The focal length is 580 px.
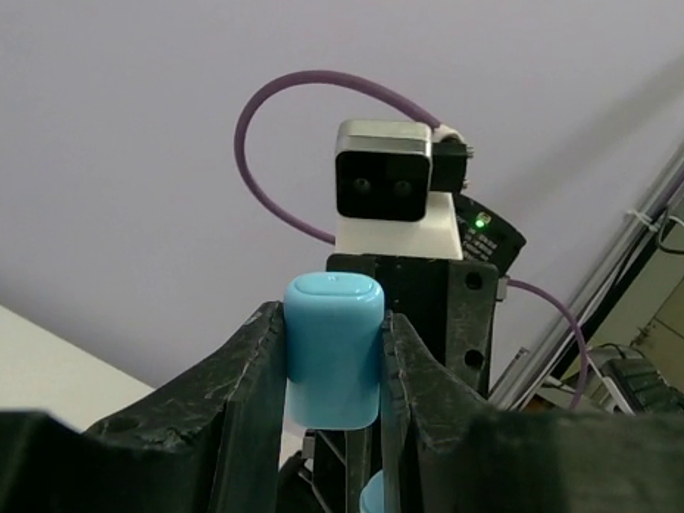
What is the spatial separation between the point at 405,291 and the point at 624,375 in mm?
581

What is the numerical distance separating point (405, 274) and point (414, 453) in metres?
0.19

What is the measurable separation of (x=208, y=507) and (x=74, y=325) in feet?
2.74

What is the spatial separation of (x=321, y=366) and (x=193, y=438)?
6.4 cm

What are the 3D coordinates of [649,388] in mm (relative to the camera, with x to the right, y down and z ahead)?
(425, 183, 781)

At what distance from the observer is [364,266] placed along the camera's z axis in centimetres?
24.3

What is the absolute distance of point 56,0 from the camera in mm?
728

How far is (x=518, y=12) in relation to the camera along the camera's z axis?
27.30 inches

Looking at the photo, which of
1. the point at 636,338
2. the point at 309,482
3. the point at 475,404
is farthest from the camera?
the point at 636,338

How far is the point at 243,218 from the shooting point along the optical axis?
2.565 feet

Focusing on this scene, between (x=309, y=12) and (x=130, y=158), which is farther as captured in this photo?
(x=130, y=158)

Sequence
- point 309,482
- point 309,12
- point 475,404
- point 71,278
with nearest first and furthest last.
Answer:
1. point 475,404
2. point 309,482
3. point 309,12
4. point 71,278

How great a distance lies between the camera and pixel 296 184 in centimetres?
76.5

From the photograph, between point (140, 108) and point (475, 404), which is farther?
point (140, 108)

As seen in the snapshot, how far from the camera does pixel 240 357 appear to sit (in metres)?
0.11

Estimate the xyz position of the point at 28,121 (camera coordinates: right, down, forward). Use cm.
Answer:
(-41.0, -17.7, 76.3)

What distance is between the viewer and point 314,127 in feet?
2.44

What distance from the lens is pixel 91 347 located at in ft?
2.72

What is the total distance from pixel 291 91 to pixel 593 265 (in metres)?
0.46

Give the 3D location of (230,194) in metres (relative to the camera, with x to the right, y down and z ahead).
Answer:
(-0.148, -0.082, 0.775)

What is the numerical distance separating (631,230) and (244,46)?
0.55 m

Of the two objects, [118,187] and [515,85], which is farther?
[118,187]

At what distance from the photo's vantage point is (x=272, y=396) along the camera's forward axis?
125mm
